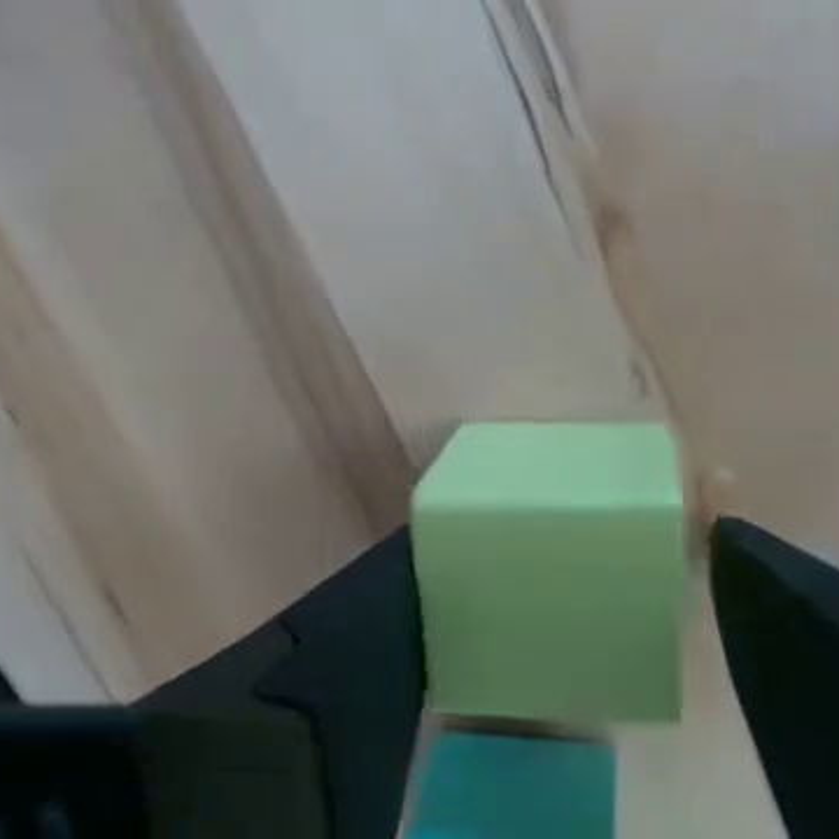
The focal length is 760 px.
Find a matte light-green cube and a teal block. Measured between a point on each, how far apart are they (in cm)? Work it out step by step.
Matte light-green cube: pixel (551, 567), depth ≈ 8.8 cm
Teal block: pixel (502, 788), depth ≈ 11.8 cm
Difference in the image plane ≈ 4.1 cm
Depth difference = 11.8 − 8.8 = 3.0 cm
Total distance = √(difference in the image plane² + depth difference²) = √(4.1² + 3.0²) = 5.1 cm
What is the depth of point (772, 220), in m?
0.100
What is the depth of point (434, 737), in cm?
13.0
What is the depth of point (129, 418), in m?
0.124
